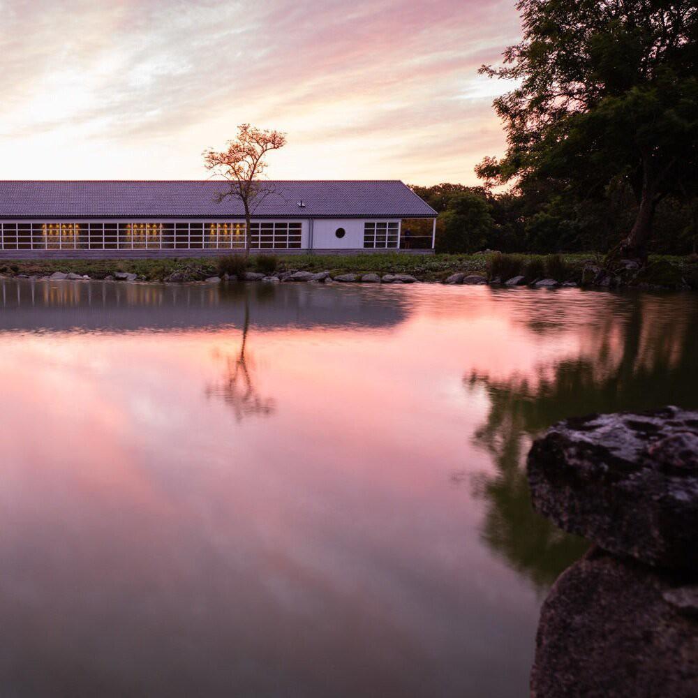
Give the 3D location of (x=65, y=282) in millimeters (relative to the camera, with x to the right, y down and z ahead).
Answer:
(-10319, -2424, 24250)

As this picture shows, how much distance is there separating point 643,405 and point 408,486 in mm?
3071

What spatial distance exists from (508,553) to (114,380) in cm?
489

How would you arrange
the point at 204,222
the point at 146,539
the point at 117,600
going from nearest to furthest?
the point at 117,600, the point at 146,539, the point at 204,222

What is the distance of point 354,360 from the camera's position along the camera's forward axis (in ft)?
27.3

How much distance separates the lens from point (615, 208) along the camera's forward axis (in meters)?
45.6

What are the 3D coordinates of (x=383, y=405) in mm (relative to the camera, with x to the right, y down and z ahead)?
(312, 507, 6012)

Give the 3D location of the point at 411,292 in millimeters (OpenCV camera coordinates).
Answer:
(1950, -1776, 20812)

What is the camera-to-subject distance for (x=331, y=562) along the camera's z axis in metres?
3.01

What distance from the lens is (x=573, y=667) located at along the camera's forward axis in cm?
190

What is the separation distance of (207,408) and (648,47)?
24047 mm

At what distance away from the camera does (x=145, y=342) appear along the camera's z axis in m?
9.40

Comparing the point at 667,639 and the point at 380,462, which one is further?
the point at 380,462

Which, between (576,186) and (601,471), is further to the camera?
(576,186)

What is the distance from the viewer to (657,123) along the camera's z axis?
2147 cm

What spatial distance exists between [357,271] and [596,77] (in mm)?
11559

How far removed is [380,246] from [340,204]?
400 centimetres

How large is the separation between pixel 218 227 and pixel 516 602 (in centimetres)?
4446

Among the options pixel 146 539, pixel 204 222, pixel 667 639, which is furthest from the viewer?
pixel 204 222

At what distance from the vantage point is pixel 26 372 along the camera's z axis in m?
7.25

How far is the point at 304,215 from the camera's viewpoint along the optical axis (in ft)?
146

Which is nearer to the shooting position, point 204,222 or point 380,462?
point 380,462

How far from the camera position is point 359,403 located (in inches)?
239
